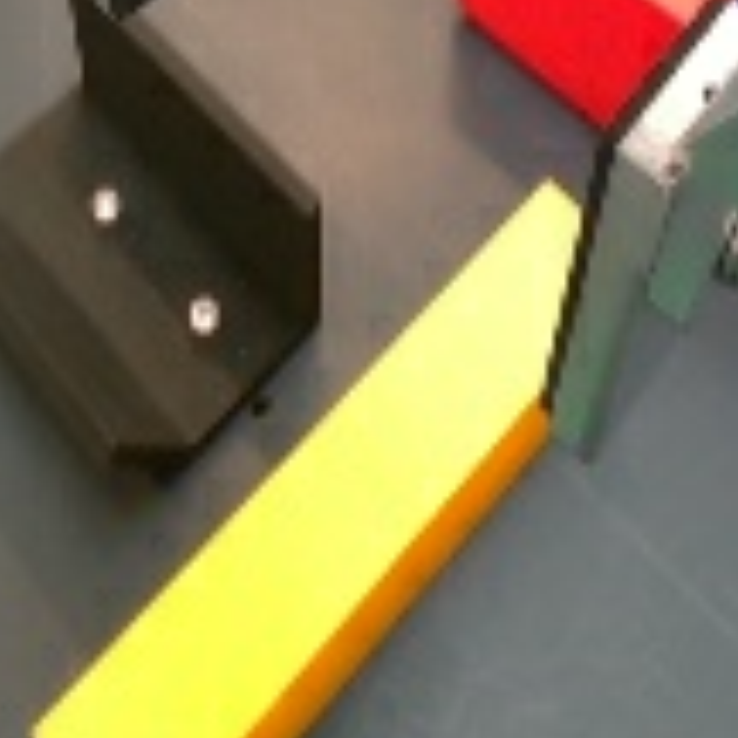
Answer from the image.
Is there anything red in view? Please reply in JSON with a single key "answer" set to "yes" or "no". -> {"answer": "yes"}
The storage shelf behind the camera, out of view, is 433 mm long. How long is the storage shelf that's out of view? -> 433 mm
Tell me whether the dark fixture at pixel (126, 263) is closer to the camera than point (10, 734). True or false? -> false
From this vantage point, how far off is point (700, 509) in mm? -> about 338 mm
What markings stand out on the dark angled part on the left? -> It has two small, pale round spots that look like screw heads or holes.
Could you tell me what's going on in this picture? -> A long yellow block with an orange side lies diagonally across a grey surface, its far end against a greenish-grey plate with a dark edge. To the left is a dark, angled bracket-like part, and a bright red object is partly in view at the top right.
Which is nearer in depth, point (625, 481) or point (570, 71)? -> point (625, 481)
